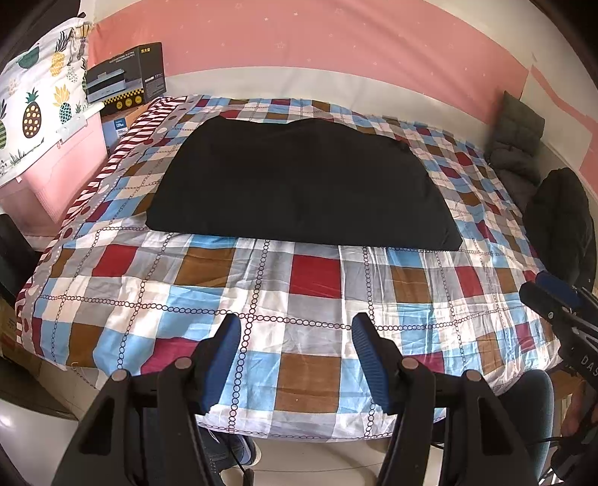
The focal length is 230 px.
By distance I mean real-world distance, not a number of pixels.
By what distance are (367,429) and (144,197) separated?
53.4 centimetres

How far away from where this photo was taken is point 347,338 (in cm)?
26.9

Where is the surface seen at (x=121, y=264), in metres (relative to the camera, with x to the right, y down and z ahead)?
(-0.271, 0.029, 0.277)

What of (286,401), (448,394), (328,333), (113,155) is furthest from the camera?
(113,155)

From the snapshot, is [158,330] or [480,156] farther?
[480,156]

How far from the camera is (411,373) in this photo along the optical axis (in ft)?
0.211

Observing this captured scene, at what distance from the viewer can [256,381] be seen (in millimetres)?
219

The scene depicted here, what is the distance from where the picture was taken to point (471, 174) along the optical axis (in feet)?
2.303

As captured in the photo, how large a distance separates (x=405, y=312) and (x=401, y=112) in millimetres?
880

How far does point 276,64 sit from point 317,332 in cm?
90.5

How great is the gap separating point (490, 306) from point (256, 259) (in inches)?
17.85

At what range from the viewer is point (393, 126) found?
79.4 cm

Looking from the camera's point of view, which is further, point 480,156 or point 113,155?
point 480,156

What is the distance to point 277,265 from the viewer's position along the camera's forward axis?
1.093 feet

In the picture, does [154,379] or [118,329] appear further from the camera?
[118,329]

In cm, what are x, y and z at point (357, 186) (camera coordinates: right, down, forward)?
(9.5, -9.2, 36.1)

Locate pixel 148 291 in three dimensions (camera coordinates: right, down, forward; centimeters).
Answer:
(-20.0, 6.2, 25.7)

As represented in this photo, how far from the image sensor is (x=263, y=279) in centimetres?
31.2

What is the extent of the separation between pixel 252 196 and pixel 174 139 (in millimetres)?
428

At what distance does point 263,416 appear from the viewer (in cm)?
19.9

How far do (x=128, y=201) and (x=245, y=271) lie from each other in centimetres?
30.4

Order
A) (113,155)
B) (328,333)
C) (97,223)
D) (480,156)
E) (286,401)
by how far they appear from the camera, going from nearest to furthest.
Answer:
(286,401) < (328,333) < (97,223) < (113,155) < (480,156)

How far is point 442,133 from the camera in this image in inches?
32.59
